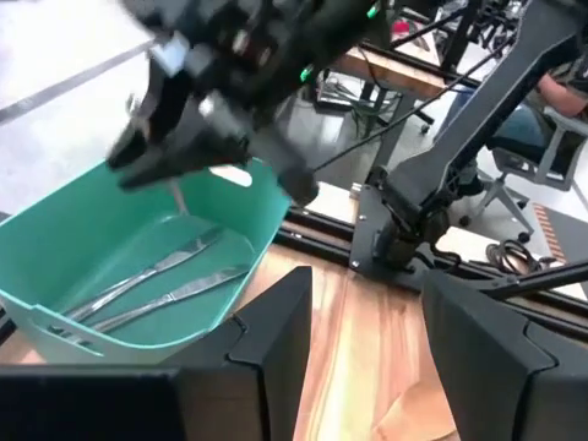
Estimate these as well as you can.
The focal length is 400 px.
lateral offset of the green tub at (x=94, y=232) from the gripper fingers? left: 26.7 centimetres
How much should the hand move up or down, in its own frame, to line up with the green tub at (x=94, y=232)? down: 9.7 centimetres
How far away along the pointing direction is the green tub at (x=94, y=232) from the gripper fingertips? approximately 29.7 centimetres
